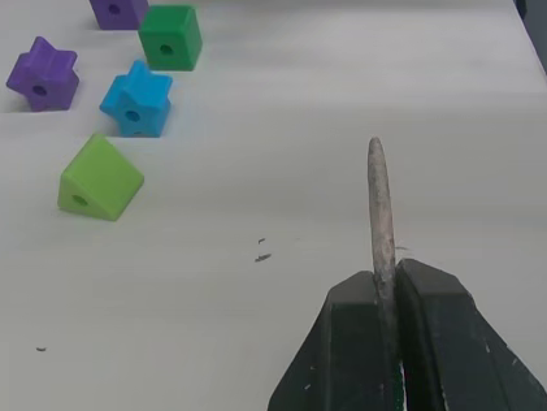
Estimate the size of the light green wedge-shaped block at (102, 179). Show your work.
Real span ≈ 3.5 cm
Edges: (76, 213), (121, 156)
Apparent span = √((121 − 76)² + (213 − 156)²) = 73 px
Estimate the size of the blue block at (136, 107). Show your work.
Real span ≈ 3.8 cm
Edges: (122, 135), (154, 74)
Apparent span = √((154 − 122)² + (135 − 74)²) = 69 px
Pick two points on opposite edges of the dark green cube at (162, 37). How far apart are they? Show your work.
Real span ≈ 3.7 cm
Edges: (140, 37), (200, 37)
Apparent span = 200 − 140 = 60 px
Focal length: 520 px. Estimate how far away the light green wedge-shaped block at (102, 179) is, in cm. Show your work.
Depth = focal length × real span ÷ apparent span = 520 × 3.5 ÷ 73 = 24.9 cm
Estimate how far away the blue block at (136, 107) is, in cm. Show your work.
Depth = focal length × real span ÷ apparent span = 520 × 3.8 ÷ 69 = 28.6 cm
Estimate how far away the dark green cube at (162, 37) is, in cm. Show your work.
Depth = focal length × real span ÷ apparent span = 520 × 3.7 ÷ 60 = 32.1 cm
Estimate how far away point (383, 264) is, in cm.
9.4
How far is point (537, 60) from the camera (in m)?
0.325
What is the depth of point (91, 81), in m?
0.318
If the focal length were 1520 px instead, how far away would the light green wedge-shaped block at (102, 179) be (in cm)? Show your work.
Depth = focal length × real span ÷ apparent span = 1520 × 3.5 ÷ 73 = 72.9 cm
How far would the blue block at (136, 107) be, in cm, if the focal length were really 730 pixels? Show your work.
Depth = focal length × real span ÷ apparent span = 730 × 3.8 ÷ 69 = 40.2 cm
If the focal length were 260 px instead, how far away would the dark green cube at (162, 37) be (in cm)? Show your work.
Depth = focal length × real span ÷ apparent span = 260 × 3.7 ÷ 60 = 16.0 cm
